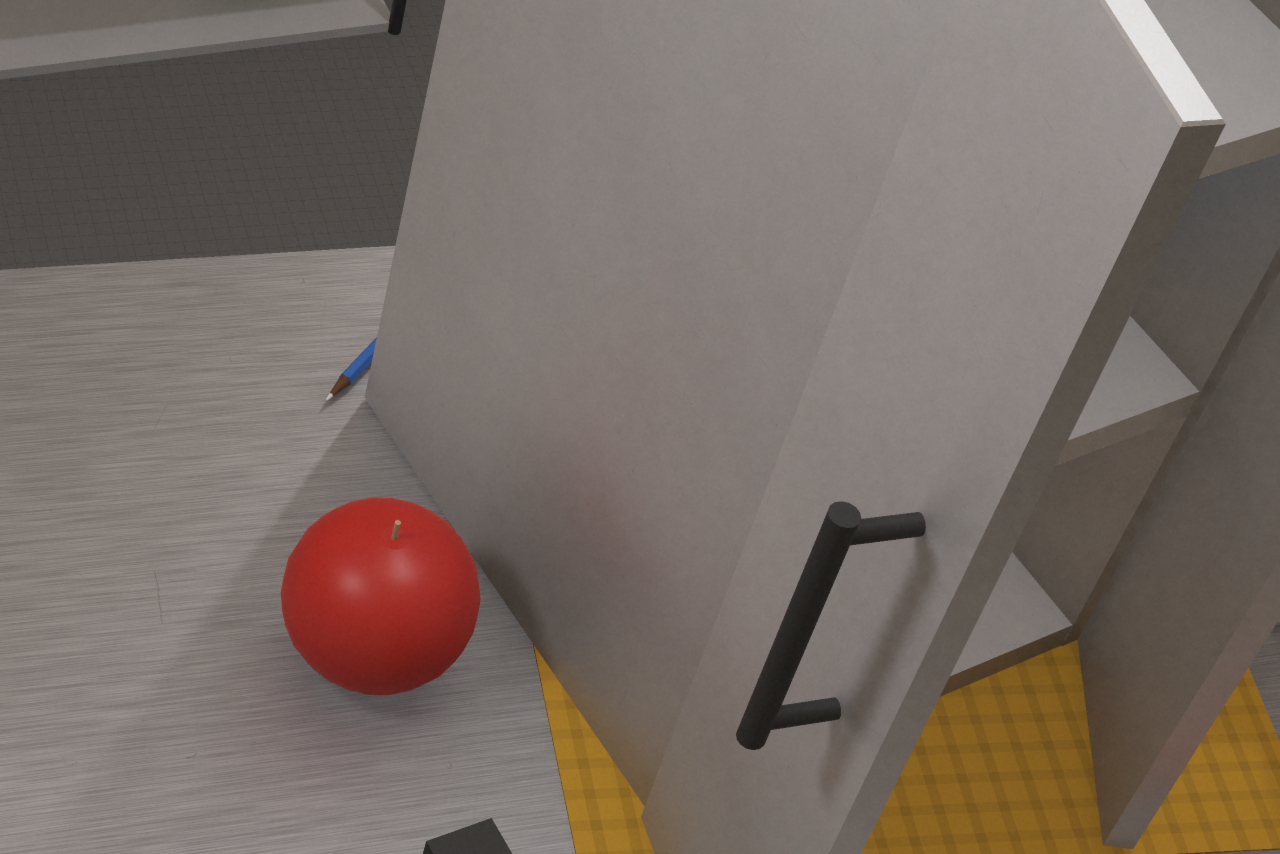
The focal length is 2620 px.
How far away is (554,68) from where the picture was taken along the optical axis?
1.008 metres

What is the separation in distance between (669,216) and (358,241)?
5.057 ft

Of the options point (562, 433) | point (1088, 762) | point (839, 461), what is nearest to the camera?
point (839, 461)

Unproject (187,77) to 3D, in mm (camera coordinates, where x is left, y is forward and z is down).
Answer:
(446, 2585, -345)

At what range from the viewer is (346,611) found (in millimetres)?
1073

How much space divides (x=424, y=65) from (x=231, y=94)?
8.21 inches

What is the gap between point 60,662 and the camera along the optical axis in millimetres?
1102

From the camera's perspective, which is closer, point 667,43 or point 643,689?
point 667,43

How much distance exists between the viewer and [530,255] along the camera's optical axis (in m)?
1.065

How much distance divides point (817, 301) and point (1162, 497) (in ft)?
0.994

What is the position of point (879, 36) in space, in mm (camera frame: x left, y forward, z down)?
(-76, 835, -124)

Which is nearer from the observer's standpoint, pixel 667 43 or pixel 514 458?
pixel 667 43

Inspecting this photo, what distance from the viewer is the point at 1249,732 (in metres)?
1.217

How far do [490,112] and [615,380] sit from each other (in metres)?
0.123

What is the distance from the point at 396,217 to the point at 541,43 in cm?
151.7

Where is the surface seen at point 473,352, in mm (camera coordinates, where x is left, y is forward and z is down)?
(72, 1132, -32)

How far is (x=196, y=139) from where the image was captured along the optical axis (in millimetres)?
2528

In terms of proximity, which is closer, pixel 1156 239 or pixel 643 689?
pixel 1156 239

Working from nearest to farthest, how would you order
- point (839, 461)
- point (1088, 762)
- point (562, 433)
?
point (839, 461) < point (562, 433) < point (1088, 762)

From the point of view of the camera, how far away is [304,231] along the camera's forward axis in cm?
247.5

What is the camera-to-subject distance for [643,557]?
1.056 m

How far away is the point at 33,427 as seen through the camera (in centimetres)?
118.5

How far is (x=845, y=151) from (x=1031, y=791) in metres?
0.406
